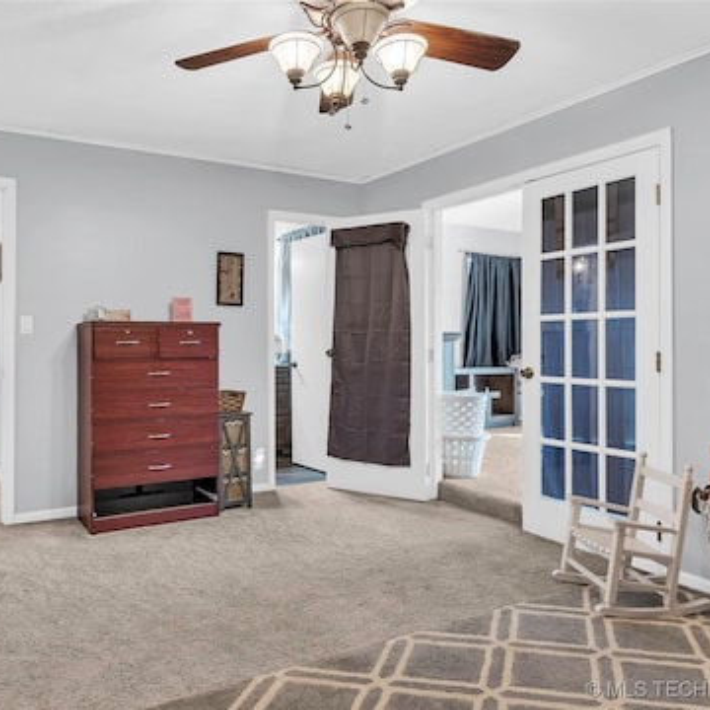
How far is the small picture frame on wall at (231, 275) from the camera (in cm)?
462.9
